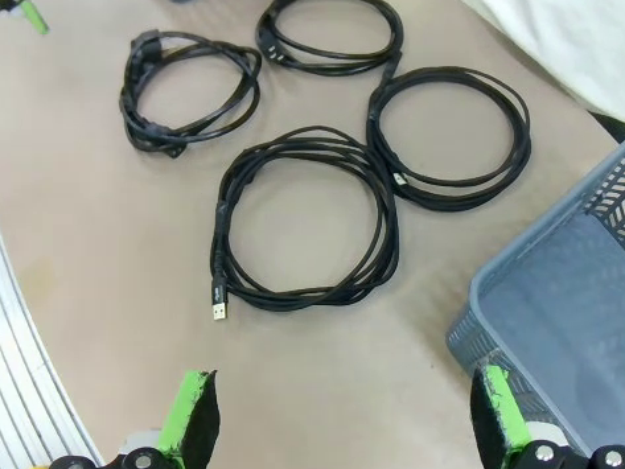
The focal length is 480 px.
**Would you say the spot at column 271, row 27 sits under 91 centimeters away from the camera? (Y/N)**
Y

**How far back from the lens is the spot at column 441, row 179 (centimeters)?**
I'd estimate 43.7 centimeters.

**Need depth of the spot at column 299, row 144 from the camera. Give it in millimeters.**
435 millimeters from the camera.

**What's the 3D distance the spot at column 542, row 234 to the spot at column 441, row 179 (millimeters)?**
approx 134 millimeters

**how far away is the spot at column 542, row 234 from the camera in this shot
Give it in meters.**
0.323 meters.

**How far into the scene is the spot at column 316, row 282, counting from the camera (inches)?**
16.0 inches, roughly.

